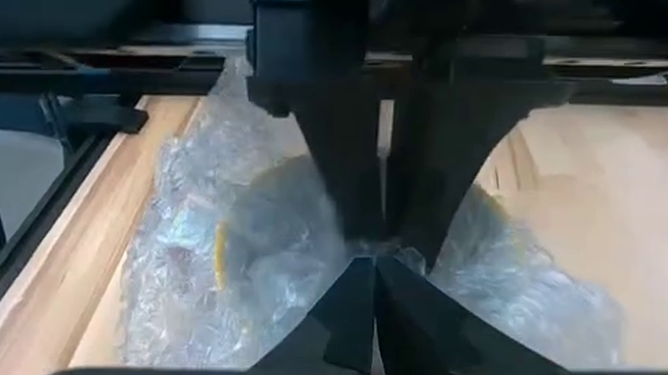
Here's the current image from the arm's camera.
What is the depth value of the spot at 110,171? 30.6 centimeters
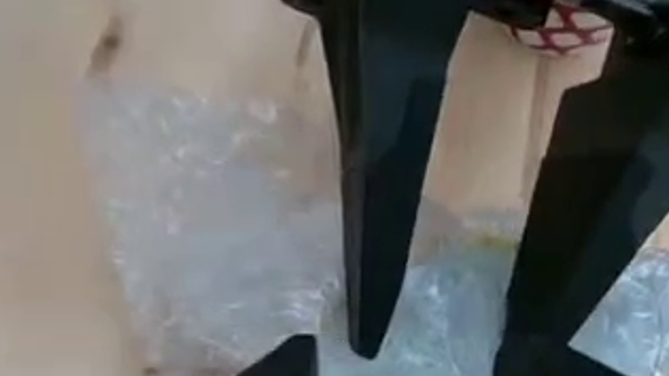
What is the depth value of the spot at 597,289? 12.5 centimeters
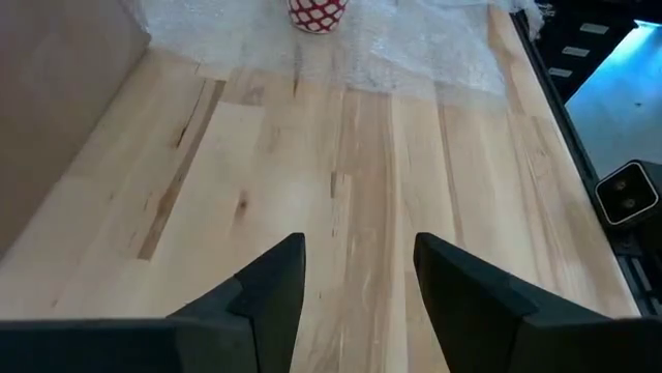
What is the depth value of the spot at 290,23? 40.4 centimeters
